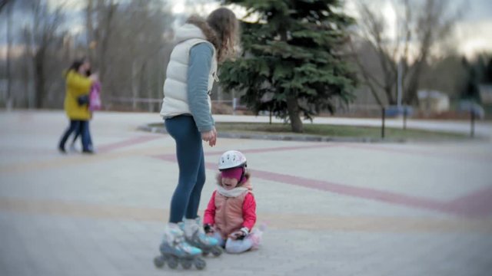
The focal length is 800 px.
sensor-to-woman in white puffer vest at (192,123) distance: 5.22 m.
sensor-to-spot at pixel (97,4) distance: 4.10 m.
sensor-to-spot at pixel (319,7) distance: 4.74 m.
